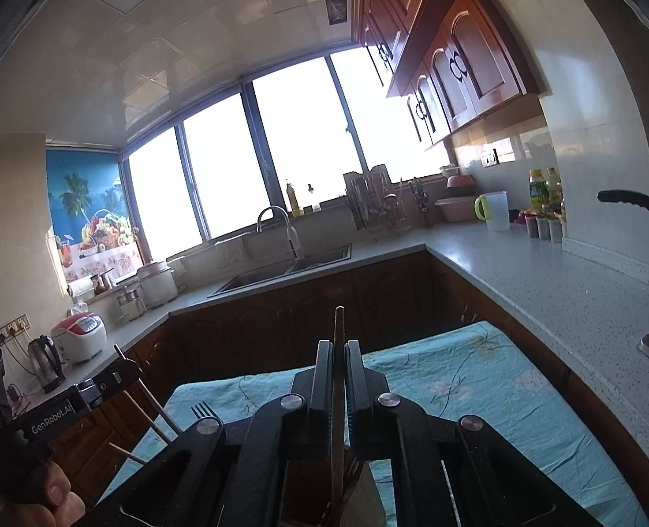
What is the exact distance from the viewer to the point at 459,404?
1.076 ft

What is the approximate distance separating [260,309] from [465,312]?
93.8 centimetres

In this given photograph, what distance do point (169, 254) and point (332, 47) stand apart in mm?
2155

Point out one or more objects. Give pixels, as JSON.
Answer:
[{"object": "chopstick", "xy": [339, 324]}]

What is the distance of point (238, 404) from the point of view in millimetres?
492

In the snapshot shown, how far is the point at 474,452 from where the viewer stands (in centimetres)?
5.0

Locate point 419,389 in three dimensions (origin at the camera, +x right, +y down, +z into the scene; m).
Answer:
(0.157, 0.208, 0.395)

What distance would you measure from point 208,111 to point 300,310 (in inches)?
70.47

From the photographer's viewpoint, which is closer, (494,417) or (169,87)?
(494,417)

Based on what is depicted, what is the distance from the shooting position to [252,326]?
1.337 m

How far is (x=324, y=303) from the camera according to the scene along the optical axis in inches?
50.09

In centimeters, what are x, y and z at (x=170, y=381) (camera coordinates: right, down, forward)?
(-84.9, 62.7, 120.7)

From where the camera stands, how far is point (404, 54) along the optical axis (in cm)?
94.7

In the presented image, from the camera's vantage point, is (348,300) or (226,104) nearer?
(348,300)

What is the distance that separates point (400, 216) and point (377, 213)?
141mm

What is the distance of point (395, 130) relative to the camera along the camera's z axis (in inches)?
68.40

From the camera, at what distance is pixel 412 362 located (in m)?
0.465

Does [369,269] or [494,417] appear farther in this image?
[369,269]
